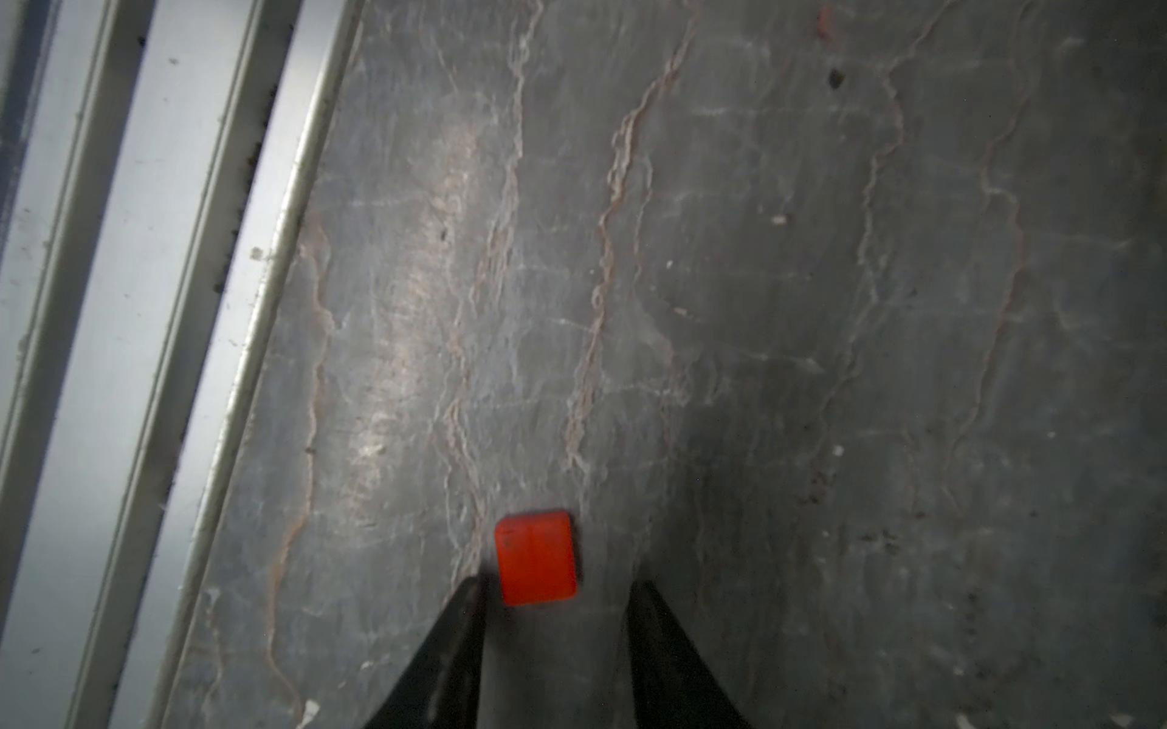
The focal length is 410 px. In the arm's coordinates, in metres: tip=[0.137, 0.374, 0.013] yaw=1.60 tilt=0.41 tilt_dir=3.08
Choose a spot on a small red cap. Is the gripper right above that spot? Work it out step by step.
Small red cap: at (535, 557)
Going straight down, the gripper lands at: (567, 599)
Gap right in the picture ≈ -0.008 m
Gap up in the picture ≈ 0.010 m
Picture right, in the arm's axes = (cos(yaw), sin(yaw)) = (cos(1.60), sin(1.60)) = (-0.029, 1.000)
Picture up, in the arm's axes = (-sin(yaw), cos(yaw)) = (-1.000, -0.029)
Move = gap right · picture right + gap up · picture up = -0.008 · (-0.029, 1.000) + 0.010 · (-1.000, -0.029) = (-0.010, -0.008) m
Goal = tip + move = (0.137, 0.374) + (-0.010, -0.008) = (0.127, 0.366) m
Distance to move = √((-0.010)² + (-0.008)²) = 0.013 m
Lined up (within 0.02 m)? 0.013 < 0.02, so yes
